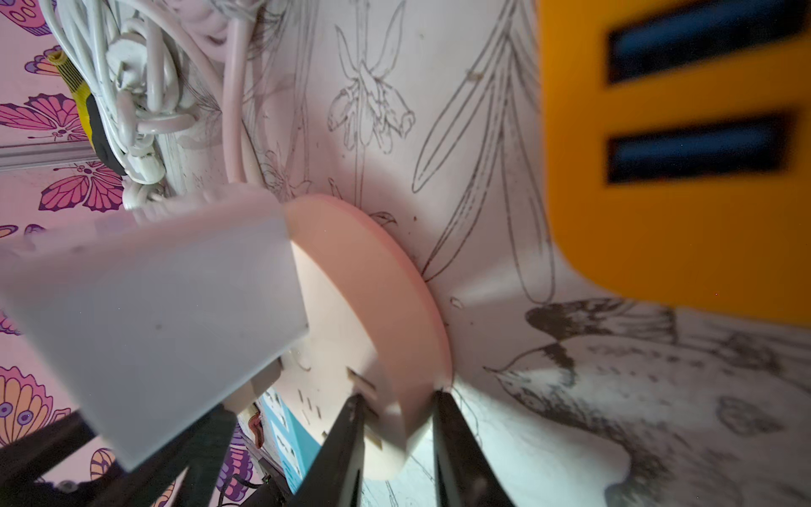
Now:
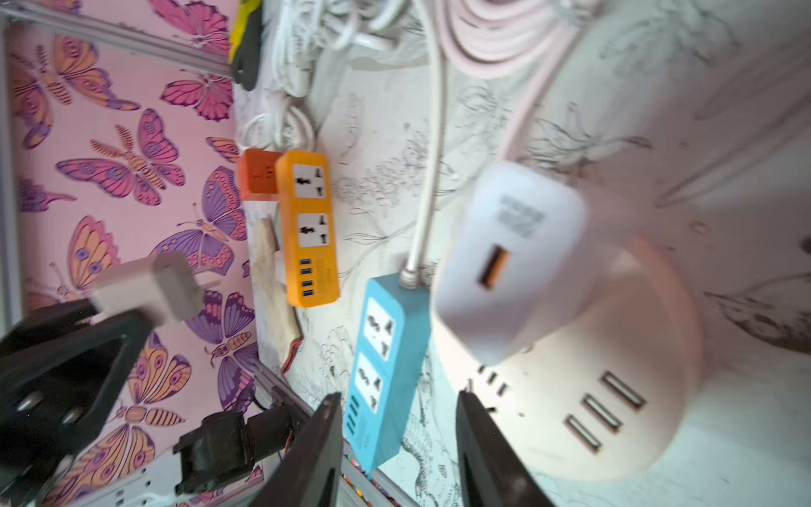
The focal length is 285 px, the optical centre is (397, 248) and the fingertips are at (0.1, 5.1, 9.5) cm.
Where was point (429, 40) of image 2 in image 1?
[219, 115]
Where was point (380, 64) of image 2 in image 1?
[197, 142]
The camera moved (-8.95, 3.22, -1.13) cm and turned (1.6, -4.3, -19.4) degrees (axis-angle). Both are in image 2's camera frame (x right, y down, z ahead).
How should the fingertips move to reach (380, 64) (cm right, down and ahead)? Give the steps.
Match in image 1: (197, 142)
Lens distortion: small
Corrected for the turn = (197, 142) rotated by (-1.6, 4.3, 19.4) degrees = (271, 102)
Disparity in x = 271 - 380 = -109 px
Pixels from centre = 271 - 397 = -126 px
Depth = (focal length * move right - pixels from centre * move ahead) / disparity = (285 * (-8.95) - (-126) * (-1.13)) / (-109) = (-2550.75 - 142.38) / (-109) = -2693.13 / (-109) = 24.7 cm
Right of the camera ≈ -1.5 cm
Down from the camera ≈ -14.9 cm
Offset = (right, down, depth) - fingertips = (-1.5, -14.9, 24.7) - (0.1, 5.1, 9.5) = (-1.6, -20.0, 15.2) cm
Between the fingers? no
